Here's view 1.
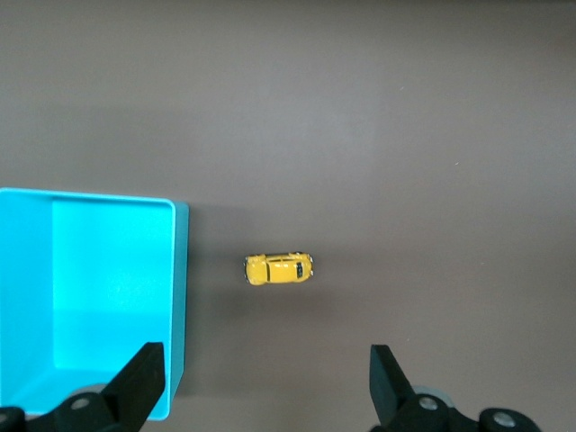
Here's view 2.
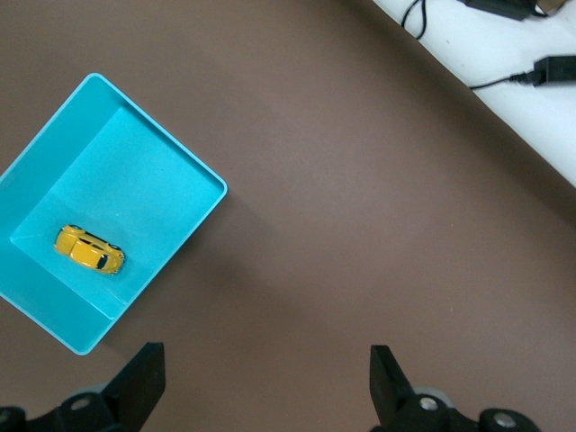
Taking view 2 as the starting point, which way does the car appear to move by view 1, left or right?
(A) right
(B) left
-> A
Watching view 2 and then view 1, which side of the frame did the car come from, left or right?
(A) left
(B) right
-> A
